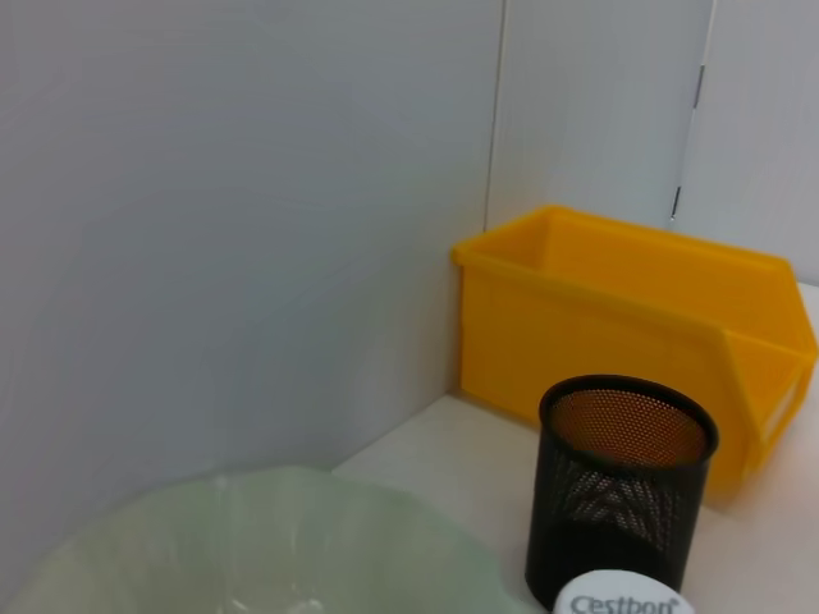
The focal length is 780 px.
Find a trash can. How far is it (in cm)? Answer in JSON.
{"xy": [640, 320], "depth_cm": 46.5}
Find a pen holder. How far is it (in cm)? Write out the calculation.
Location: (625, 507)
Edges: (535, 488), (701, 502)
Size in pixels = √((701 − 535)² + (502 − 488)²) = 167 px
True size ≈ 7.6 cm
Depth = focal length × true size / size in pixels = 780 × 7.6 / 167 = 35.5 cm
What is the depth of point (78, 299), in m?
0.321
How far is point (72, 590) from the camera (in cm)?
33.7
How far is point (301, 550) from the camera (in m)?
0.393
